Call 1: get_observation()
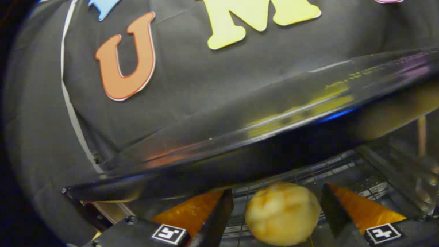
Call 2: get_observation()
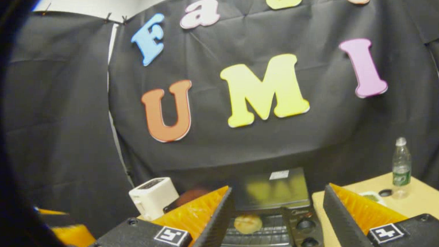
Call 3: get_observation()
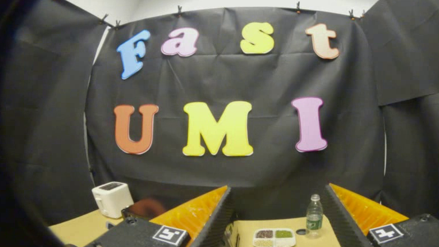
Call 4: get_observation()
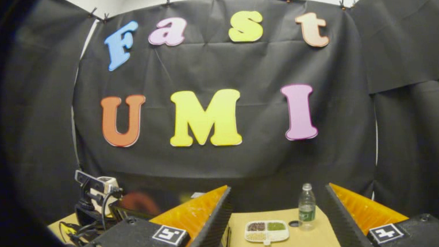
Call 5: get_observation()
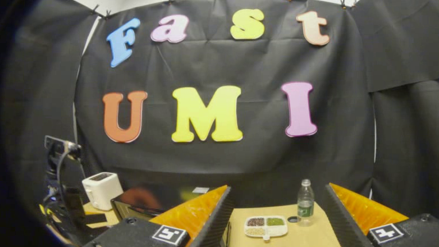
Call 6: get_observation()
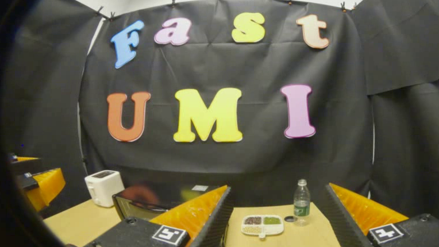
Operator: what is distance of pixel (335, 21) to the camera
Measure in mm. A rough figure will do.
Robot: From the lens, pixel (335, 21) is about 835mm away.
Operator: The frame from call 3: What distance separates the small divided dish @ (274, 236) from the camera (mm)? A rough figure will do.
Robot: Measured from the camera, the small divided dish @ (274, 236) is 577mm away.
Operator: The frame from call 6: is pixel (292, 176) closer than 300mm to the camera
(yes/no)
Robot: no
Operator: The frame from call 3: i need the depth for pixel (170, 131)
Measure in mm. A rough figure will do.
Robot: The distance between the lens and pixel (170, 131) is 973mm.
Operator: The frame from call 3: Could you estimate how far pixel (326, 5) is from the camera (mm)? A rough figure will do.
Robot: The camera's distance to pixel (326, 5) comes out to 883mm.
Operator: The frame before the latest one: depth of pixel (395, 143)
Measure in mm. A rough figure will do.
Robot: Pixel (395, 143) has a depth from the camera of 546mm.
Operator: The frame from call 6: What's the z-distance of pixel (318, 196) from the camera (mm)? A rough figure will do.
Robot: From where the picture was taken, pixel (318, 196) is about 792mm away.
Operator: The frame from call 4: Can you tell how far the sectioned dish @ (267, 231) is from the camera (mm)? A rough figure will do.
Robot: From where the picture was taken, the sectioned dish @ (267, 231) is about 570mm away.
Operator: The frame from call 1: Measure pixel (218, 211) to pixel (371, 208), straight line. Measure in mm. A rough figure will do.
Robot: In the real scene, pixel (218, 211) and pixel (371, 208) are separated by 99mm, point to point.
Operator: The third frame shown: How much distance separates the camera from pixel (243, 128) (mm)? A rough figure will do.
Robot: Pixel (243, 128) has a depth from the camera of 905mm.
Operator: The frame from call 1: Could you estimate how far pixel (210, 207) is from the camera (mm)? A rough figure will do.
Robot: The camera's distance to pixel (210, 207) comes out to 113mm.
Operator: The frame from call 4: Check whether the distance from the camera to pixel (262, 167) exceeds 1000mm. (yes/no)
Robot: no
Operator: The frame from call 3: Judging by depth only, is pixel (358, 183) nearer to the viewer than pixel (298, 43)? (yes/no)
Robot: yes
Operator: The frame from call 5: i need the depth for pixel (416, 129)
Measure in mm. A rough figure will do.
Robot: Along the camera's viewing axis, pixel (416, 129) is 418mm out.
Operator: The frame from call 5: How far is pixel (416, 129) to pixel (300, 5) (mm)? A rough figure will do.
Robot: From pixel (416, 129) to pixel (300, 5) it is 1073mm.
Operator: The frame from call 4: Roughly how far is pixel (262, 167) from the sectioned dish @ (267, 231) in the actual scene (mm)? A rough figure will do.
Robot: A straight line from pixel (262, 167) to the sectioned dish @ (267, 231) would be 345mm long.
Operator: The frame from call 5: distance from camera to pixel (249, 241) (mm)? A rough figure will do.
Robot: The range from the camera to pixel (249, 241) is 519mm.
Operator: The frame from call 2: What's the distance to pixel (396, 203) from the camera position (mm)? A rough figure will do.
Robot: Looking through the camera, pixel (396, 203) is about 305mm away.
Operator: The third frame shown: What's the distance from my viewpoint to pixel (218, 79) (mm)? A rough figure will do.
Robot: The distance from the camera to pixel (218, 79) is 968mm.
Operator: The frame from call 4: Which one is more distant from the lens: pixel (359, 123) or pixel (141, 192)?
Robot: Of the two, pixel (359, 123) and pixel (141, 192), the farther is pixel (141, 192).
